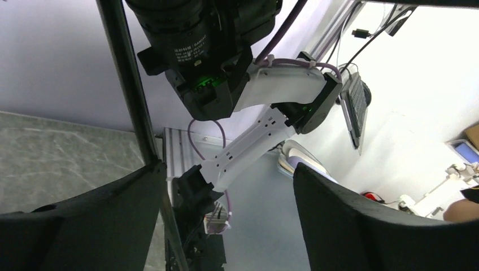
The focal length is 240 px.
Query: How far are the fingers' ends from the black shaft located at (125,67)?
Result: Approx. 0.079 metres.
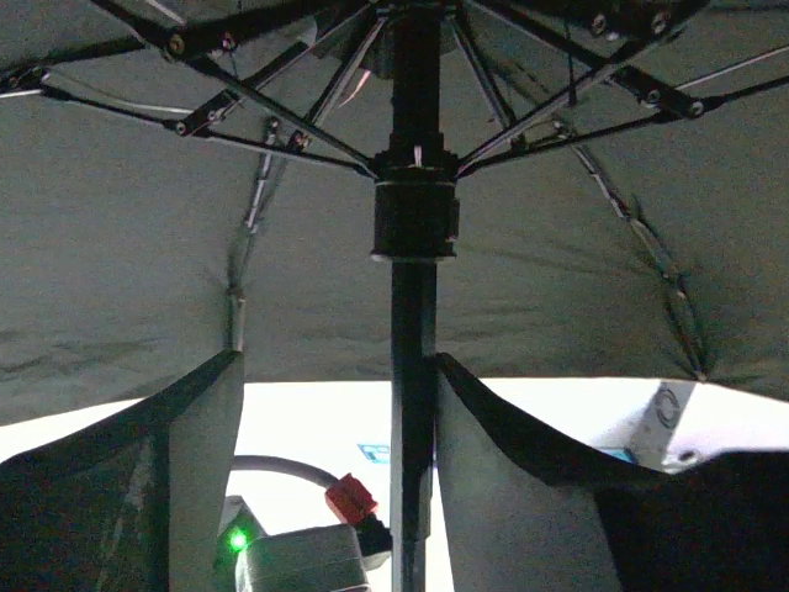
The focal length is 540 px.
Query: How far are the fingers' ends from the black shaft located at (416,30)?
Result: Approx. 0.089 metres.
